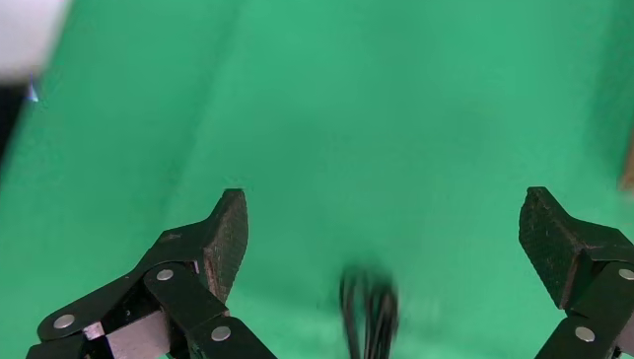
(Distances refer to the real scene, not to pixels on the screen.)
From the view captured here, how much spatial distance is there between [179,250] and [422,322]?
8.33 inches

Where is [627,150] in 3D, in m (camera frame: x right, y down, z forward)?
(0.224, -0.021, 0.288)

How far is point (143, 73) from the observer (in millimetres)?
254

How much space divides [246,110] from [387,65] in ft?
0.300

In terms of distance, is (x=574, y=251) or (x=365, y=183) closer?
(x=574, y=251)

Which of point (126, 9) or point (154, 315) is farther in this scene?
point (126, 9)

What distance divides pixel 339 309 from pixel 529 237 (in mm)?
162

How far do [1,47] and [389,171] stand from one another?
0.226 meters

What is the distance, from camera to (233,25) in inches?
10.16

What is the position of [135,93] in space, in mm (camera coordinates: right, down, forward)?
(-102, -49, 254)

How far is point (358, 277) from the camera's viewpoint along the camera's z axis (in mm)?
272

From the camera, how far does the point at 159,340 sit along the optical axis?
0.336ft

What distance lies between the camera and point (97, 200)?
0.255 m

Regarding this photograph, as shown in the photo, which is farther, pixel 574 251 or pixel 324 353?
pixel 324 353

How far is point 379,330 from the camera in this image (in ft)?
0.894

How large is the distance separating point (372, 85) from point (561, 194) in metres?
0.154

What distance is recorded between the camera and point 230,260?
12.9 centimetres

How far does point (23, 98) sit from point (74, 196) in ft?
0.194

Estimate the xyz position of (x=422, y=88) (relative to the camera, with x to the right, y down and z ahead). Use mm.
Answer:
(68, -59, 272)

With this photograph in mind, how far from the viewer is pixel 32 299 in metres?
0.255

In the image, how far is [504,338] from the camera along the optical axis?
28.7 centimetres
